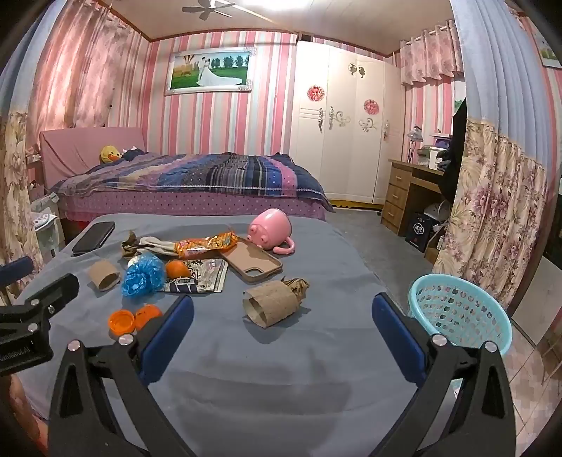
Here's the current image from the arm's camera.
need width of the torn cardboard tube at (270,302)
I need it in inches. Something like 2.7 in.
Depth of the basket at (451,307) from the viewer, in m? Around 0.366 m.
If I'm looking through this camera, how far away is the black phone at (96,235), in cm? Close to 39.0 cm.
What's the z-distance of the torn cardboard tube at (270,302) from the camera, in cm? Estimated at 25.6 cm.
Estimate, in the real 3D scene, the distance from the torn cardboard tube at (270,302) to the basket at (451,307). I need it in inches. Best guess: 17.2 in.
